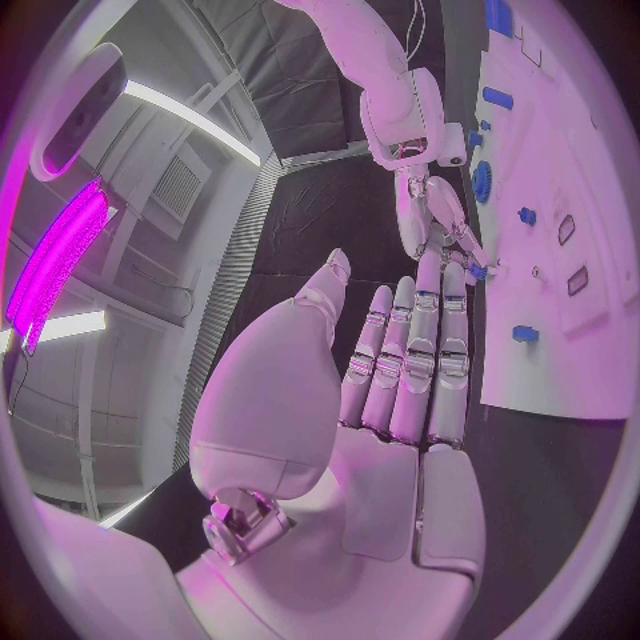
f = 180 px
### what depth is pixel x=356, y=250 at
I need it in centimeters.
About 85.2 cm from the camera.

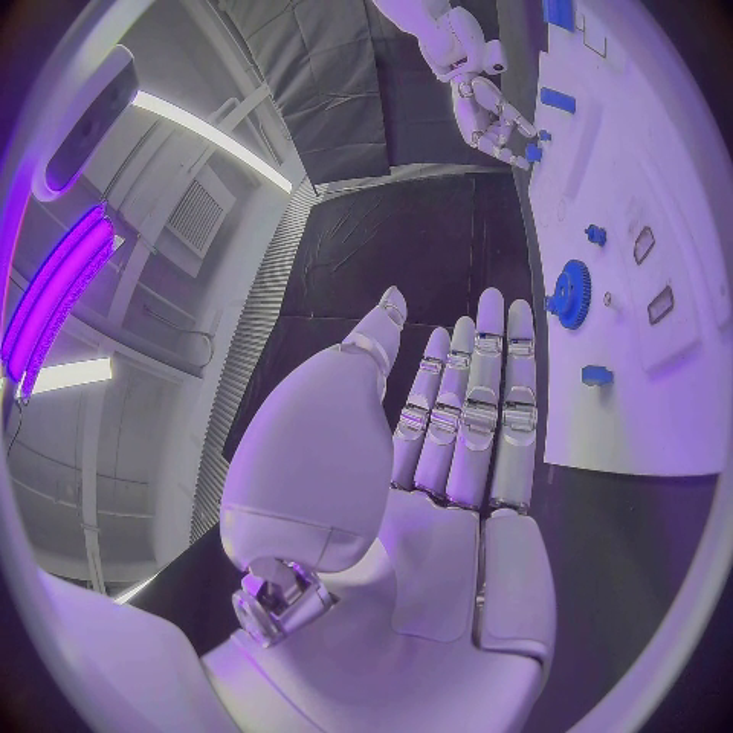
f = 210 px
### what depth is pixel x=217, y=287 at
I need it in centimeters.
About 169.3 cm from the camera.

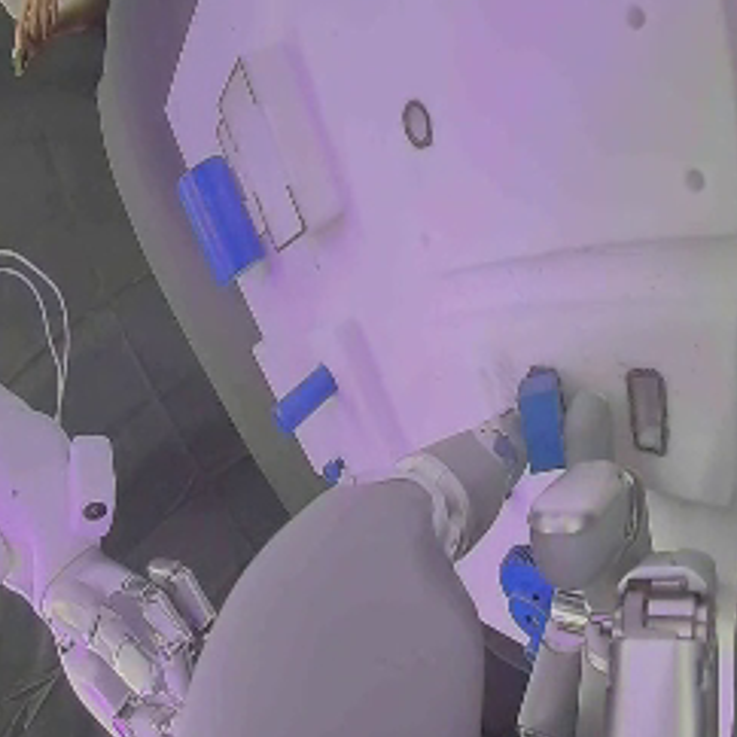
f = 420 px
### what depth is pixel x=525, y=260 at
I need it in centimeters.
About 12.1 cm from the camera.

